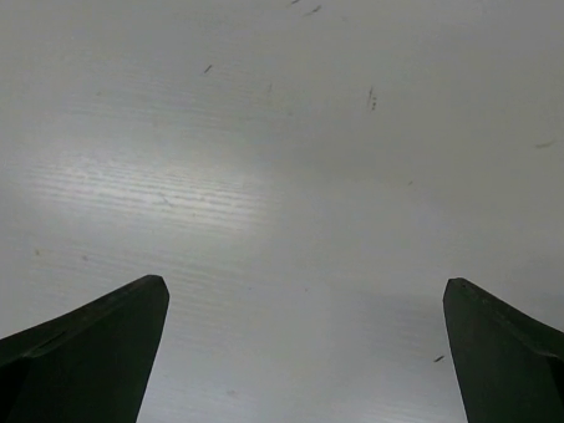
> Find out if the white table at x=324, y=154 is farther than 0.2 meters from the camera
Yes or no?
Yes.
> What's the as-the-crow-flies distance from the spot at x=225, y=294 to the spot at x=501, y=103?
0.226 meters.
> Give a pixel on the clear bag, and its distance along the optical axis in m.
I don't see the clear bag anywhere in the frame.
